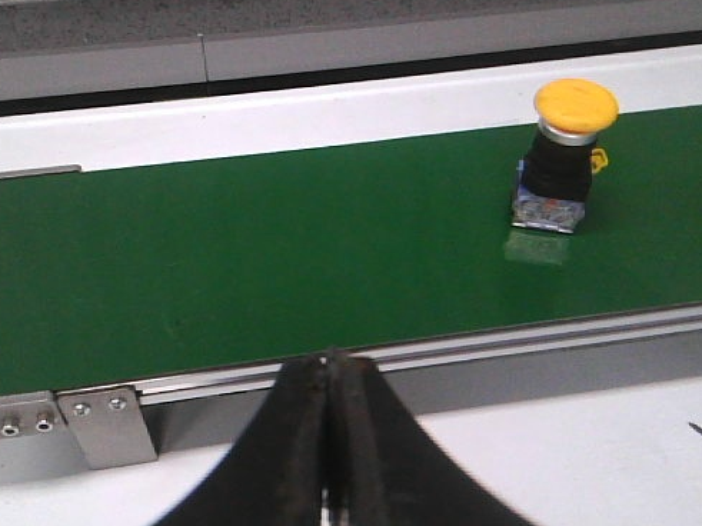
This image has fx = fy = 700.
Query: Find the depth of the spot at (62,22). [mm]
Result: 499 millimeters
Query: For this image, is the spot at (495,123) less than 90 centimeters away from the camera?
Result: yes
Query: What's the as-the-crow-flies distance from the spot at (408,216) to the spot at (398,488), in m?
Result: 0.315 meters
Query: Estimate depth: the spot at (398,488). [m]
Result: 0.075 meters
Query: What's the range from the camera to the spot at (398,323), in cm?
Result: 33.5 centimeters
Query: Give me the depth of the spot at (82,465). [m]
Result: 0.358 meters
